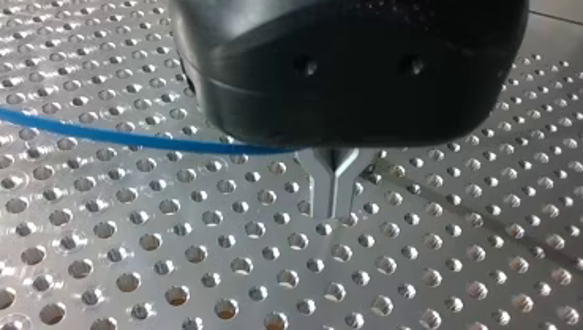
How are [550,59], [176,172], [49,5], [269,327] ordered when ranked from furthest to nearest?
[550,59] → [49,5] → [176,172] → [269,327]

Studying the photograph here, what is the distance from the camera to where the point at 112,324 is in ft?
0.59

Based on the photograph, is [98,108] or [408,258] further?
[98,108]

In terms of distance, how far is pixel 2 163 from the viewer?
224 millimetres

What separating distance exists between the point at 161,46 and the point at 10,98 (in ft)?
0.29

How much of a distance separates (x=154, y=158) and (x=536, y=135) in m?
0.22

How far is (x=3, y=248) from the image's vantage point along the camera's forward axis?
19.3cm

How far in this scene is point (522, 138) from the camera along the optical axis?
0.28 metres

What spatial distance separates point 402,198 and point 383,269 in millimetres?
43

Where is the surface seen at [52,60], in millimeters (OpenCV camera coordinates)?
(-136, -59, 278)

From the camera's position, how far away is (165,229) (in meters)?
0.21

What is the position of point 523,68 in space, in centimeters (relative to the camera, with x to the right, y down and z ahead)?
(16.1, -6.7, 33.5)

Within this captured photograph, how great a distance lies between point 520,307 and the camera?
0.20 m

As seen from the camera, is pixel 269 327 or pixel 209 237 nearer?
pixel 269 327

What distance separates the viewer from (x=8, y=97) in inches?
9.95

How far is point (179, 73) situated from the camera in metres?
0.28

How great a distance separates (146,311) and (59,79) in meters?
0.15

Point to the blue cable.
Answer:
(114, 135)
